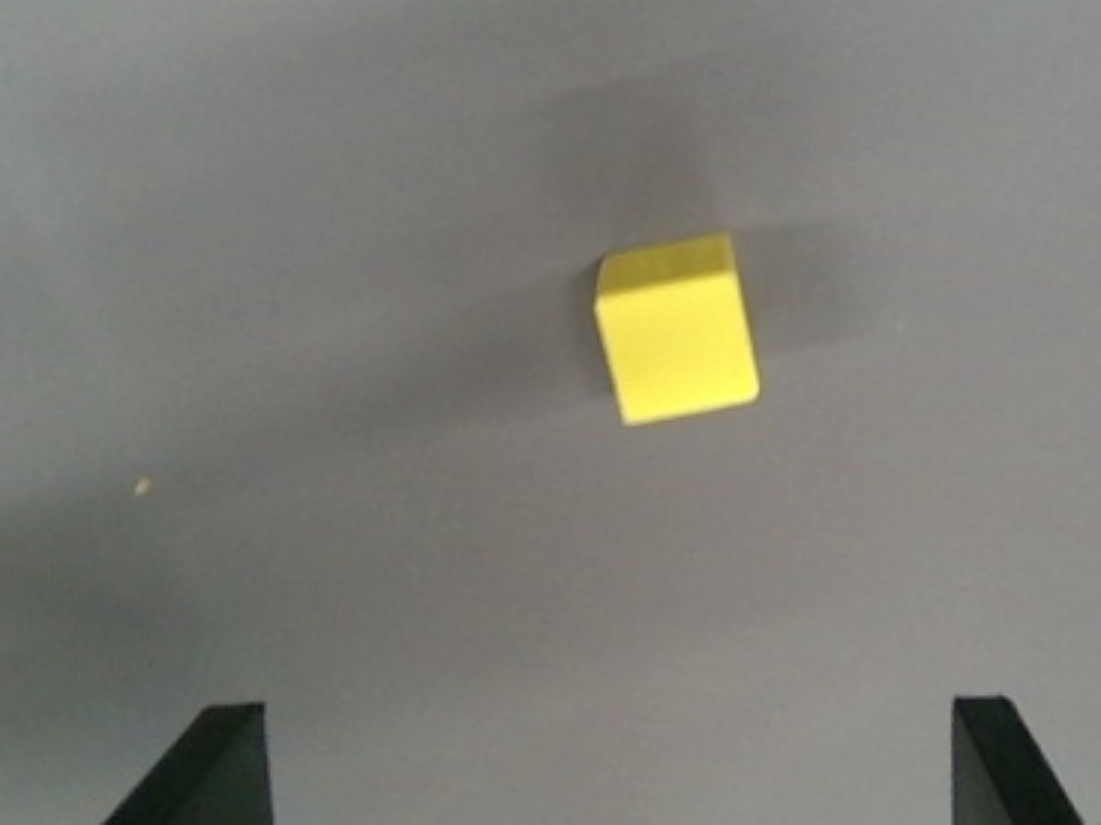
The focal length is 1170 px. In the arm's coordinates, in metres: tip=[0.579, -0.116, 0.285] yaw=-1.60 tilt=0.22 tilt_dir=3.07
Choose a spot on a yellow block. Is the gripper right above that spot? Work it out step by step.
Yellow block: at (679, 331)
Spot straight below the gripper: (657, 202)
Error right in the picture ≈ 0.008 m
Error up in the picture ≈ -0.035 m
Picture right, in the arm's axes = (cos(yaw), sin(yaw)) = (cos(-1.60), sin(-1.60)) = (-0.029, -1.000)
Picture up, in the arm's axes = (-sin(yaw), cos(yaw)) = (1.000, -0.029)
Move = error right × picture right + error up × picture up = 0.008 × (-0.029, -1.000) + (-0.035) × (1.000, -0.029) = (-0.035, -0.007) m
Target = tip + move = (0.579, -0.116) + (-0.035, -0.007) = (0.544, -0.123) m
Distance to move = √((-0.035)² + (-0.007)²) = 0.036 m
Lined up (within 0.02 m)? 0.036 ≥ 0.02, so no
